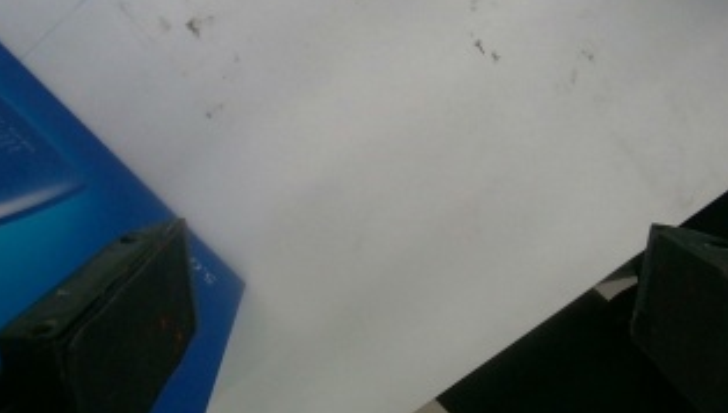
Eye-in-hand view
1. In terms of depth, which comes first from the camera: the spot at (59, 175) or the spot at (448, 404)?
the spot at (59, 175)
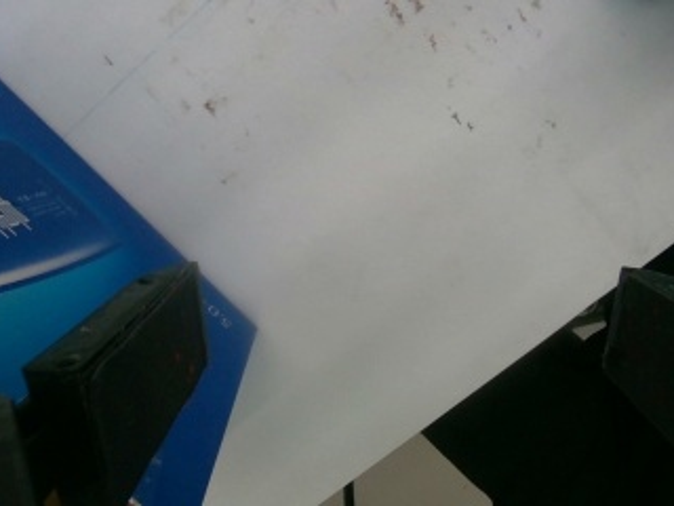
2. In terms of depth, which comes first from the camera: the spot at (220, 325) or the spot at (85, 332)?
the spot at (85, 332)
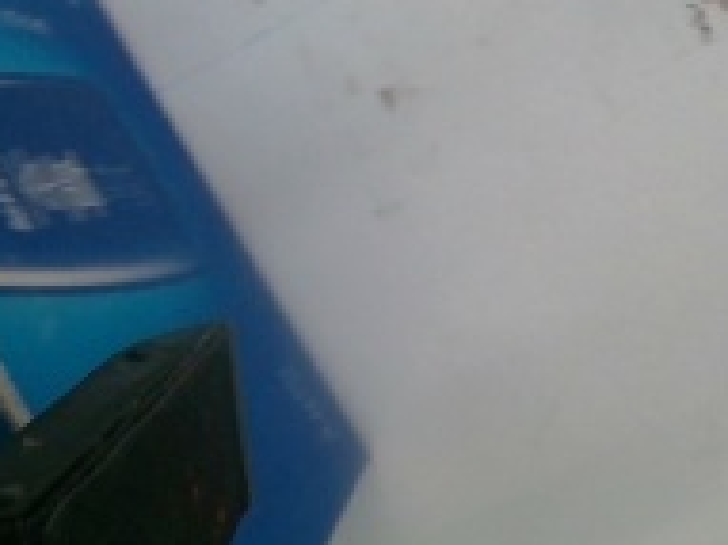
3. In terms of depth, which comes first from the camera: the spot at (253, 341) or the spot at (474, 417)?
the spot at (253, 341)
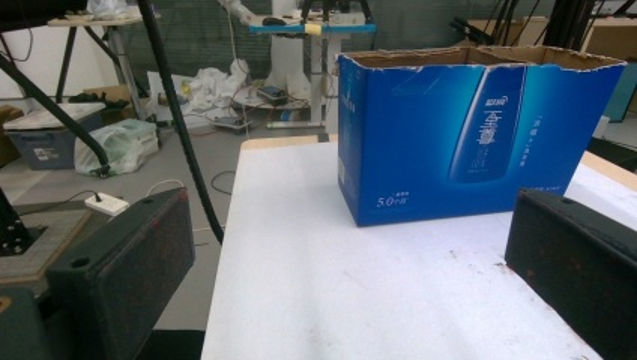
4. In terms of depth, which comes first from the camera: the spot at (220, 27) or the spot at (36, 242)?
the spot at (36, 242)
